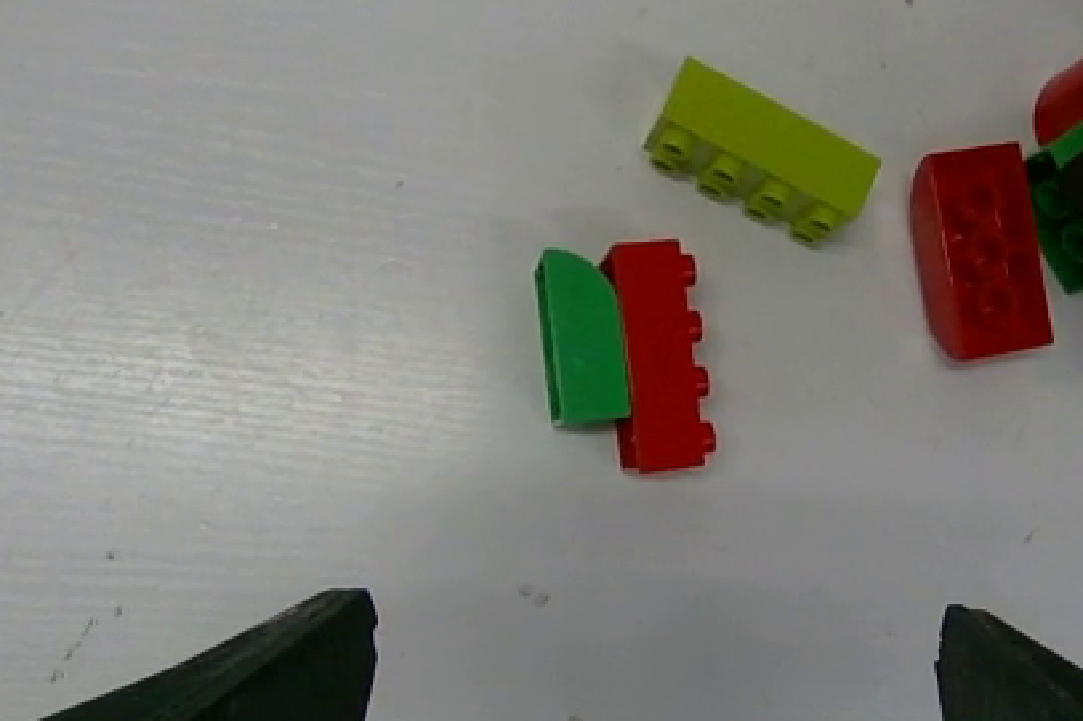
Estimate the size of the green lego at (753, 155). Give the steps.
Physical size ≈ 6.2 cm
Endpoints: (662, 106), (857, 211)
Apparent size = √((857 - 662)² + (211 - 106)²) = 221 px
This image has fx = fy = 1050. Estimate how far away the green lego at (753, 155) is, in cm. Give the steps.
Depth = focal length × physical size / apparent size = 1050 × 6.2 / 221 = 29.5 cm
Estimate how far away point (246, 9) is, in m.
0.290
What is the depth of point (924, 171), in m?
0.316
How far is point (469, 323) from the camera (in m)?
0.306
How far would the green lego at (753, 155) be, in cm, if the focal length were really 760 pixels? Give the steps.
Depth = focal length × physical size / apparent size = 760 × 6.2 / 221 = 21.3 cm
